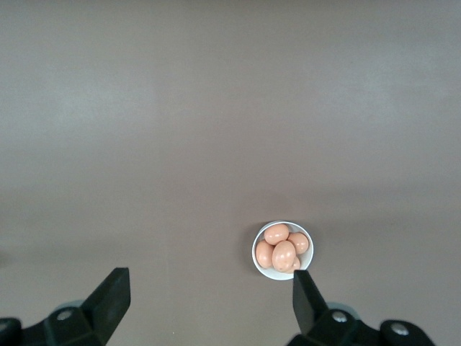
Q1. What is the camera-relative position of the egg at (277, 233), in centimetres, with the axes x right, y down, z forward?
A1. 8.6, 11.3, 52.8

